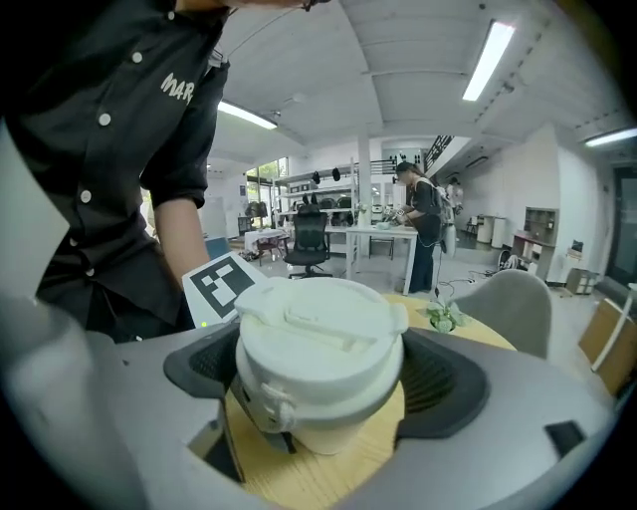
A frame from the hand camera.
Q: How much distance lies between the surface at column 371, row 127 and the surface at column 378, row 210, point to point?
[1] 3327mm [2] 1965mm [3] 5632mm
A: 3
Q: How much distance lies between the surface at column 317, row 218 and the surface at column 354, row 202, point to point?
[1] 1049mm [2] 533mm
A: 1
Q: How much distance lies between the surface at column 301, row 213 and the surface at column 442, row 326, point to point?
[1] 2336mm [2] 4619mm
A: 1
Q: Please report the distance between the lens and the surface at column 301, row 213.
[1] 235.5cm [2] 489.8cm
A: 1
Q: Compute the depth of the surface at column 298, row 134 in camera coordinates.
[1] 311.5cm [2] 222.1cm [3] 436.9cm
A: 1
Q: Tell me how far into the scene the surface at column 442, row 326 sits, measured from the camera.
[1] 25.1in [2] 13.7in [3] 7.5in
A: 3
